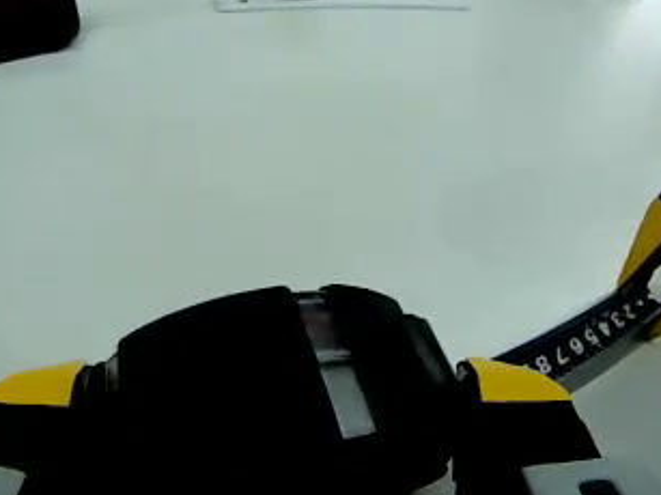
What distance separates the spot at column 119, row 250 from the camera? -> That's 0.194 metres.
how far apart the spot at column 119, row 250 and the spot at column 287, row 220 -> 0.082 metres
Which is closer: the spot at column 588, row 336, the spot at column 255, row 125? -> The spot at column 588, row 336 is closer to the camera.
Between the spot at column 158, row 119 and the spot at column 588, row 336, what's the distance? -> Best guess: 0.267 metres.
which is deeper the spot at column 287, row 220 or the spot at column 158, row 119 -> It would be the spot at column 158, row 119.
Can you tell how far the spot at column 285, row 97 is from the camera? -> Somewhere near 0.297 metres.
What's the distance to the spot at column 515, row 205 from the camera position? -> It's about 0.248 metres away.
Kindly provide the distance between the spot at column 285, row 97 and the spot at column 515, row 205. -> It's about 0.167 metres.
